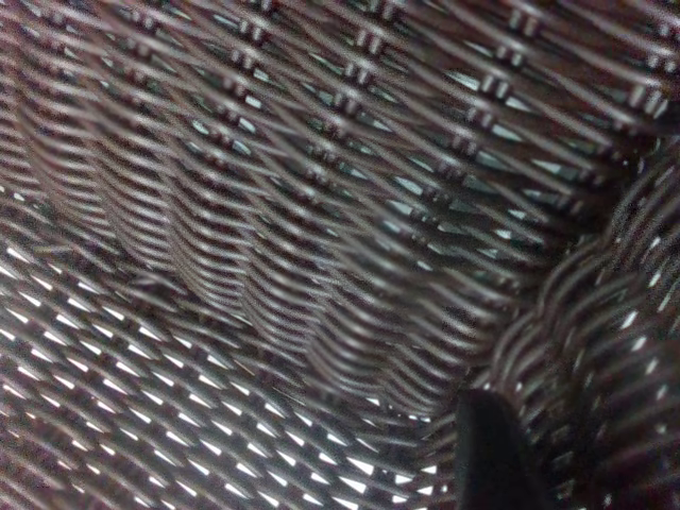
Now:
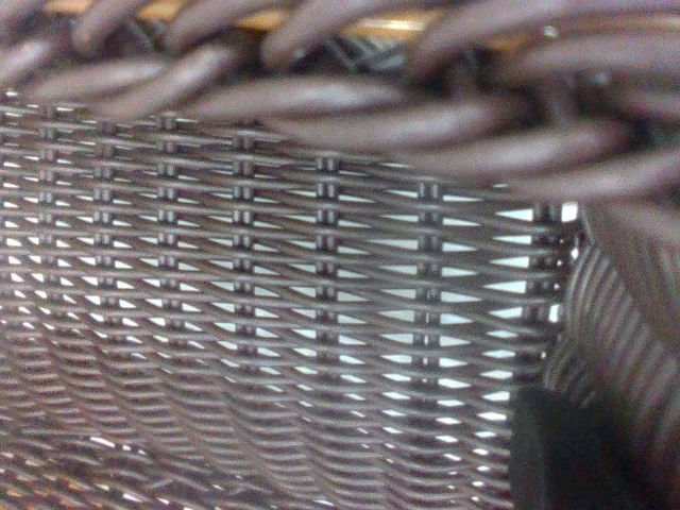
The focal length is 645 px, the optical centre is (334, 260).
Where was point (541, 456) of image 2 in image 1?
on the gripper
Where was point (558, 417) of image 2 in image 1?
on the gripper
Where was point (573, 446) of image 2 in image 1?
on the gripper
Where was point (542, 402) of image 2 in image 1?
on the gripper
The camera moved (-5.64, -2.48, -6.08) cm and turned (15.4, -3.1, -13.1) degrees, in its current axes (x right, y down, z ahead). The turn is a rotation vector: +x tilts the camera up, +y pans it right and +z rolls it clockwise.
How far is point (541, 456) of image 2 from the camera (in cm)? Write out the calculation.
Same point in image 1: it moves with the camera, so can't triangulate
Depth by eye ≈ 10.2 cm
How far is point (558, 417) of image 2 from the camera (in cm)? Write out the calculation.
Same point in image 1: it moves with the camera, so can't triangulate
Depth by eye ≈ 11.0 cm
